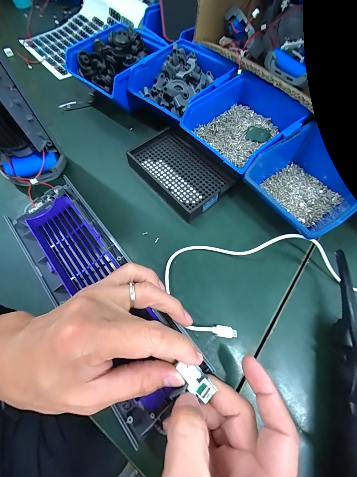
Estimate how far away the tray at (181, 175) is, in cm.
29.1
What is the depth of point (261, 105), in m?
0.262
